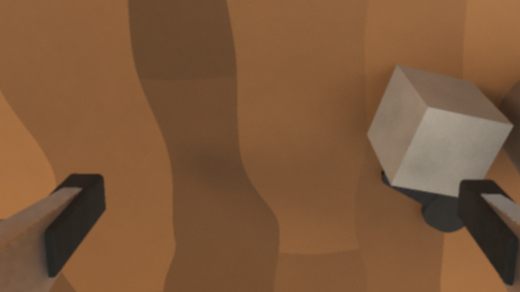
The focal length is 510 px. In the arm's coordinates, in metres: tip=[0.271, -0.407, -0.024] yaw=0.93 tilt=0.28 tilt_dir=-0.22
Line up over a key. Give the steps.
Key: pixel (433, 207)
Going straight down, the gripper lands at: (267, 117)
Error right in the image ≈ 0.071 m
Error up in the image ≈ -0.047 m
Image right, in the arm's axes = (cos(yaw), sin(yaw)) = (cos(0.93), sin(0.93)) = (0.598, 0.802)
Image up, in the arm's axes = (-sin(yaw), cos(yaw)) = (-0.802, 0.598)
Move = error right · image right + error up · image up = 0.071 · (0.598, 0.802) + (-0.047) · (-0.802, 0.598) = (0.080, 0.029) m
New position = tip + move = (0.271, -0.407) + (0.080, 0.029) = (0.351, -0.378) m
Length of the move = √(0.080² + 0.029²) = 0.085 m
Lined up before the move (within 0.02 m)? 0.085 ≥ 0.02, so no
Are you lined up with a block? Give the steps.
Block: pixel (436, 132)
Going straight down, the gripper lands at: (267, 117)
Error right in the image ≈ 0.053 m
Error up in the image ≈ 0.011 m (as if seen from straight overhead; perspective puts the point's pixel below the landing spot)
Image right, in the arm's axes = (cos(yaw), sin(yaw)) = (cos(0.93), sin(0.93)) = (0.598, 0.802)
Image up, in the arm's axes = (-sin(yaw), cos(yaw)) = (-0.802, 0.598)
Move = error right · image right + error up · image up = 0.053 · (0.598, 0.802) + 0.011 · (-0.802, 0.598) = (0.023, 0.049) m
New position = tip + move = (0.271, -0.407) + (0.023, 0.049) = (0.294, -0.358) m
Length of the move = √(0.023² + 0.049²) = 0.054 m
Lined up (within 0.02 m)? 0.054 ≥ 0.02, so no
